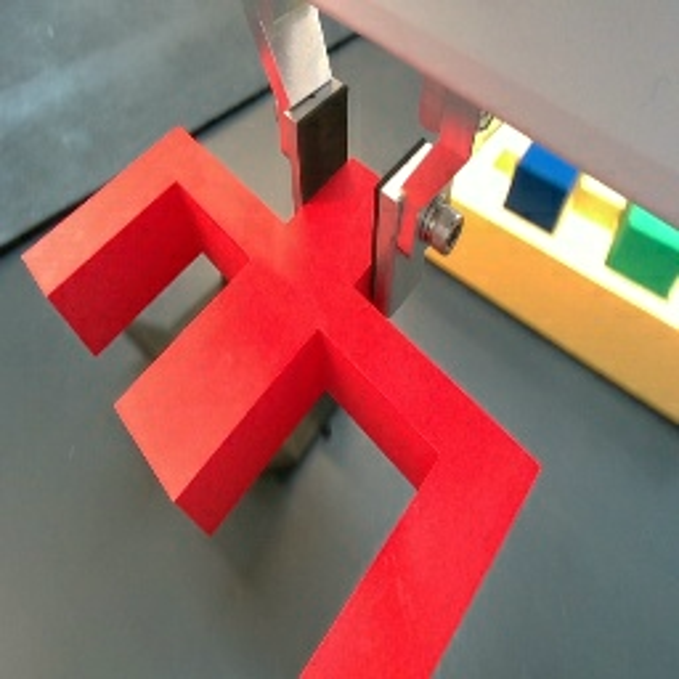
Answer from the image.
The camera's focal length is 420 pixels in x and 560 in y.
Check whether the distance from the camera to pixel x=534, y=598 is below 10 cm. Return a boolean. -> False
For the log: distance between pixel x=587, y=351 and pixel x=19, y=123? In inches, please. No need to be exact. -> 18 in.
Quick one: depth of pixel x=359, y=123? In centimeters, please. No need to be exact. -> 46 cm.
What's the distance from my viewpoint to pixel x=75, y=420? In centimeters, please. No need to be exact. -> 26 cm.
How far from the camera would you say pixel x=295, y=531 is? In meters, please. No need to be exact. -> 0.23 m.
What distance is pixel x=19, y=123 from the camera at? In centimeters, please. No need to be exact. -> 33 cm.
